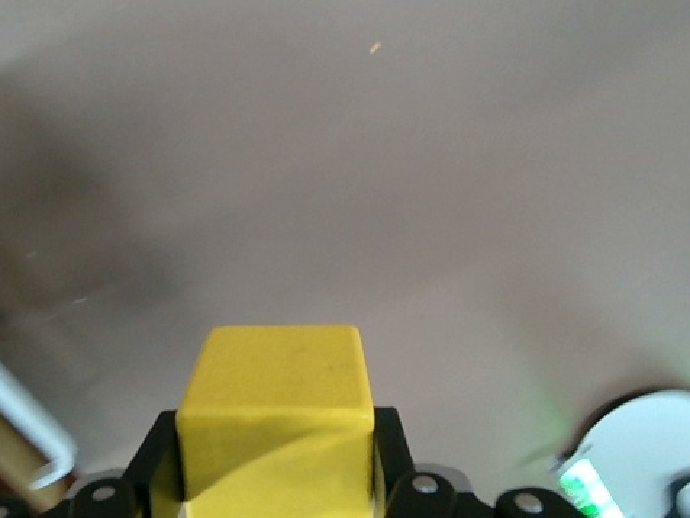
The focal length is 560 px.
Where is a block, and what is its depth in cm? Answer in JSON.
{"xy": [274, 418], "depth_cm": 13.6}
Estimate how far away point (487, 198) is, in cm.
46.0
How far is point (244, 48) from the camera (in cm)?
38.7
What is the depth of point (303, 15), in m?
0.380
